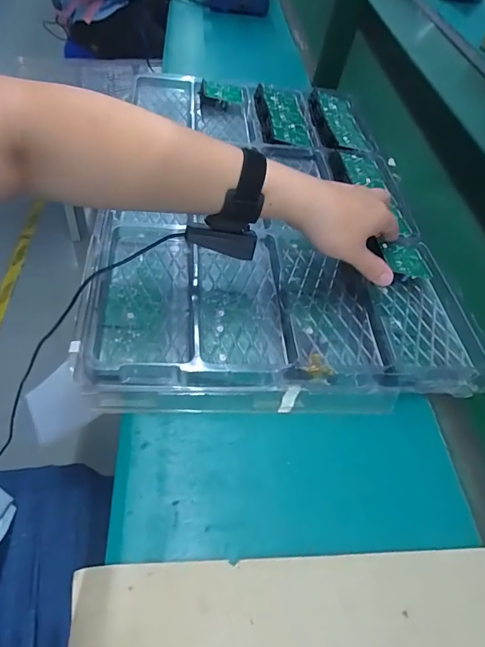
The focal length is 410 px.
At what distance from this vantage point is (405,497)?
386mm

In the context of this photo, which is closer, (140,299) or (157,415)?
(157,415)

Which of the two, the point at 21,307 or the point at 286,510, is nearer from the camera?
the point at 286,510

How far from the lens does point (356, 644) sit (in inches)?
12.89

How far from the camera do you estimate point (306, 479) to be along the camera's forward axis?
38.0 centimetres

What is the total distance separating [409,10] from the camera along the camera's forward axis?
1.21 m

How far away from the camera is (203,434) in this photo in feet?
1.26

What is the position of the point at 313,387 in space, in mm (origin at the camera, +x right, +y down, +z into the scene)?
(65, 57, 398)

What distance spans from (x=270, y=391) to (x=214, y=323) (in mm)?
88

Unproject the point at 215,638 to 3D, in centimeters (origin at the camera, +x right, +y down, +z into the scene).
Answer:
(-2.0, 21.4, 30.7)

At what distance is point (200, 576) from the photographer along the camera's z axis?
12.75 inches

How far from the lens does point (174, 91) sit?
0.66 metres

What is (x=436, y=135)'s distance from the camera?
69.5cm

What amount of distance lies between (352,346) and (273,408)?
0.334ft

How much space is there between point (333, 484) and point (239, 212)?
0.826 feet

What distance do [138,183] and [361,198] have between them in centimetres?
21.3

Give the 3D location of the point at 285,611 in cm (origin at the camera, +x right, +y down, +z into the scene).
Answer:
(2.9, 20.5, 32.5)

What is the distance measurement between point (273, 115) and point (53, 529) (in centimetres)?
62.1

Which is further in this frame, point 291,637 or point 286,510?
point 286,510

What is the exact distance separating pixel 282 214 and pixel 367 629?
1.068ft

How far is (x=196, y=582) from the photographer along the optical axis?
1.053ft

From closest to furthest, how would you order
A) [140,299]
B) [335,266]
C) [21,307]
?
[140,299]
[335,266]
[21,307]

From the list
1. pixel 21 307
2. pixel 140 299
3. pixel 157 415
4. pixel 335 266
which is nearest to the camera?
pixel 157 415
